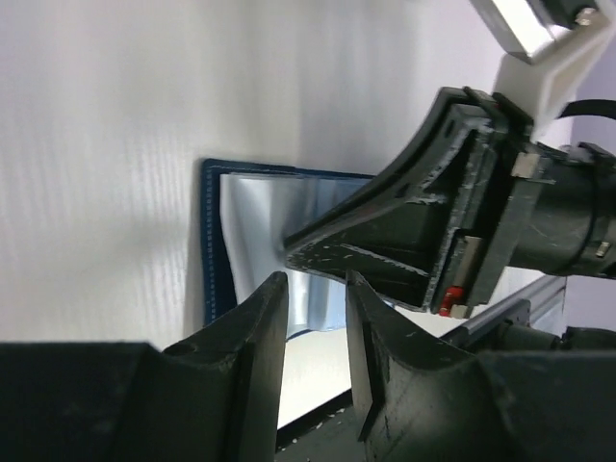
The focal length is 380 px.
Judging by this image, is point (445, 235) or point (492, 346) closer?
point (445, 235)

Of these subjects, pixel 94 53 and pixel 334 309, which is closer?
pixel 94 53

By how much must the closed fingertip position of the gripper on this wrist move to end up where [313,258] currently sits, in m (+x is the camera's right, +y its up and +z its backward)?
(-0.001, 0.005, -0.053)

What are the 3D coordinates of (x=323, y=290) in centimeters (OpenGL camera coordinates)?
(0.7, -3.7, -23.8)

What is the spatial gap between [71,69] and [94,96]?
0.011 m

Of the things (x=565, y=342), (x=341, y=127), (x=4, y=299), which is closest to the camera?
(x=4, y=299)

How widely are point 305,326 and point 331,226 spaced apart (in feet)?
0.269

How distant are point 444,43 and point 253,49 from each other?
0.194 m

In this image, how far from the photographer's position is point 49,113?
5.41 inches

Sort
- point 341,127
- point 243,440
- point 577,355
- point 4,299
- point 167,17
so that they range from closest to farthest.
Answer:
point 577,355
point 243,440
point 4,299
point 167,17
point 341,127

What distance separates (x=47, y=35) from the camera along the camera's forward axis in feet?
0.440

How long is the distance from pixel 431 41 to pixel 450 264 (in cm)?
21.1

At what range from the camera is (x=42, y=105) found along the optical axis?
0.136 m

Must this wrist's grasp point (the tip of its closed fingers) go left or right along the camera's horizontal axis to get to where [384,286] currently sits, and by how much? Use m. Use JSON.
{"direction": "right", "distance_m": 0.037}

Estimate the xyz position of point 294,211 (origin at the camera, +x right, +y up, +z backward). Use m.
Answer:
(-0.011, 0.012, -0.221)

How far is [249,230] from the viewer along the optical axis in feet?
0.664

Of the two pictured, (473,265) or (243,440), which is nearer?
(243,440)

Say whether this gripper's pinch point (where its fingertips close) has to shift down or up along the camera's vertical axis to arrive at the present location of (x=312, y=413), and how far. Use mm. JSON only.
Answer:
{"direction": "down", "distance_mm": 109}

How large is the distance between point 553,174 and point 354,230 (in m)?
0.092

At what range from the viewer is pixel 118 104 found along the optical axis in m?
0.153

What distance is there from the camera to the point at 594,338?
381 millimetres

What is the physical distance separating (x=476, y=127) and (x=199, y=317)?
0.154m

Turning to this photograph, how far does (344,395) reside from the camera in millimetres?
285

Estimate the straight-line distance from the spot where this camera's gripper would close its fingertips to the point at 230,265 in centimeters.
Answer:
6.6

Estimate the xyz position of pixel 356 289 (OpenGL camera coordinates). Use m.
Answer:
(0.014, -0.018, -0.120)

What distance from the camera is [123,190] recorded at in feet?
0.520

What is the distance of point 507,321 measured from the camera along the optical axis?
1.539ft
